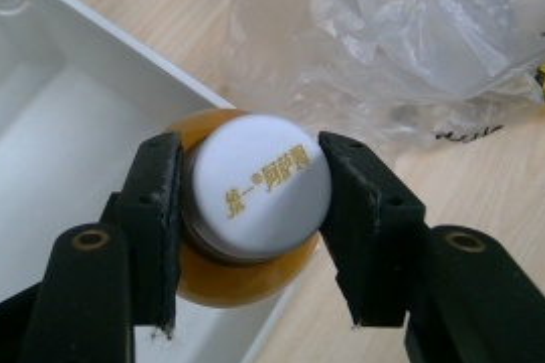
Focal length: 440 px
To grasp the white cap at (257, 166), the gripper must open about 2.9 centimeters.
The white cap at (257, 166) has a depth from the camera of 8.8 centimeters.
